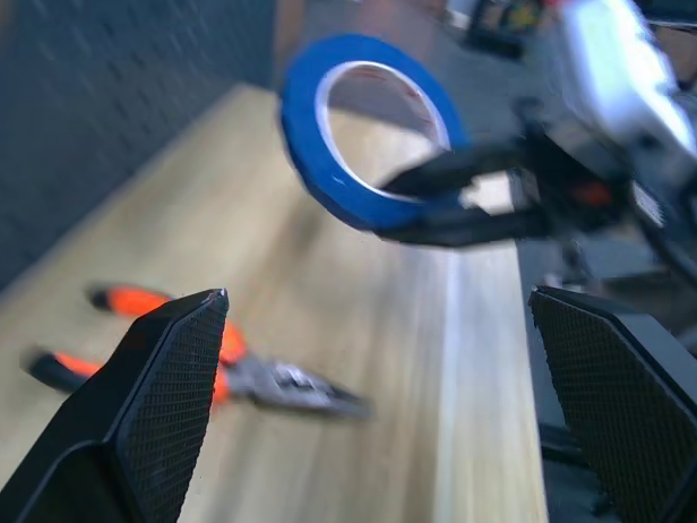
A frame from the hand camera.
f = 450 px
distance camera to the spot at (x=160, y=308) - 3.4 in
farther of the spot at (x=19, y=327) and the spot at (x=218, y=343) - The spot at (x=19, y=327)
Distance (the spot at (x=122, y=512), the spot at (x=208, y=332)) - 1.4 in
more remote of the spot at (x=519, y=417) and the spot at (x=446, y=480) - The spot at (x=519, y=417)
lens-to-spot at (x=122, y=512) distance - 2.4 in
